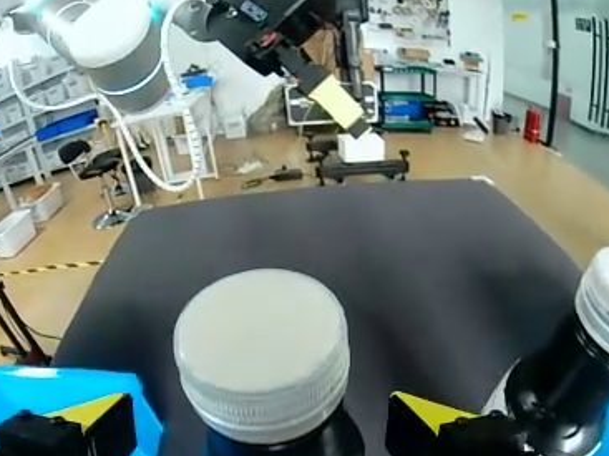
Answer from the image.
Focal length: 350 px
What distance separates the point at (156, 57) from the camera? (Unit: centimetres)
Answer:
36.3
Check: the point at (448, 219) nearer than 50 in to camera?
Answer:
yes
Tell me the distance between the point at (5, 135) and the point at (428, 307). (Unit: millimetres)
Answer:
5072
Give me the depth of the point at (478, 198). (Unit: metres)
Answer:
0.567
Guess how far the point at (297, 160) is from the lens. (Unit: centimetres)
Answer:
295.6
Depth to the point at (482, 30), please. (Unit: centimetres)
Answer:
370.9
